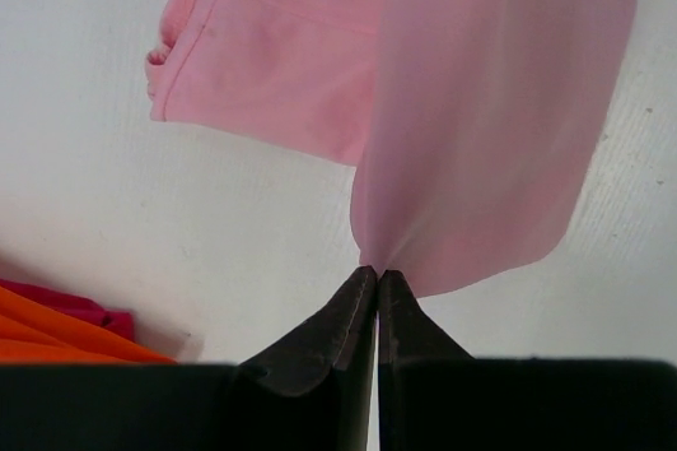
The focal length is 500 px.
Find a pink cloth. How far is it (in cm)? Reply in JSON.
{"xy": [299, 9], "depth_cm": 26.3}
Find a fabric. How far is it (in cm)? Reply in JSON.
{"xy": [82, 308], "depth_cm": 33.3}
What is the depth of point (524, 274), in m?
0.292
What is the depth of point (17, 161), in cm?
31.4
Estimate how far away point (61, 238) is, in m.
0.327
